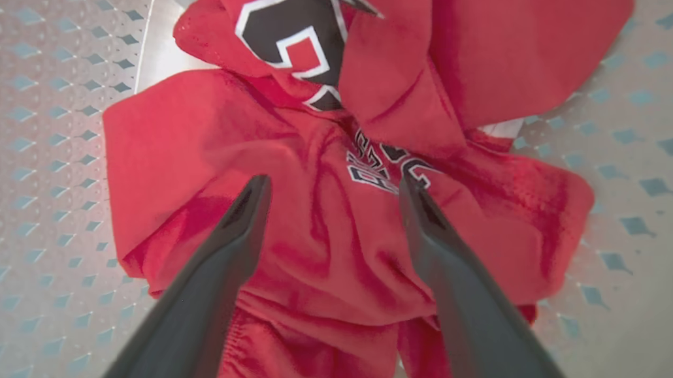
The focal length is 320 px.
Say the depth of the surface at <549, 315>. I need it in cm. approx. 12.9 cm
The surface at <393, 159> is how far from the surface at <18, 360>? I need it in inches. approx. 6.2 in
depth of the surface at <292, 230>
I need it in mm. approx. 122 mm
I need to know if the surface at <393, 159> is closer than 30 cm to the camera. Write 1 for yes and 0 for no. 1
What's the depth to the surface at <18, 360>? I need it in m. approx. 0.108 m
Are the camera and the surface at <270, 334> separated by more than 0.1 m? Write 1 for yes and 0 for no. 1
